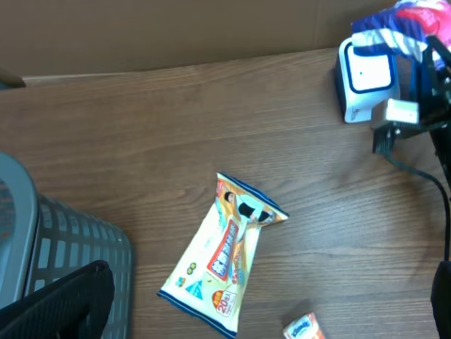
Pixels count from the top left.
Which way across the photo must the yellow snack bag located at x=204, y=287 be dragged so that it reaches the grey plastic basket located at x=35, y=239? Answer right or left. left
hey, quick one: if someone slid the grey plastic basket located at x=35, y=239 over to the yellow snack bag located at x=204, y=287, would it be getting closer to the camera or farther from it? farther
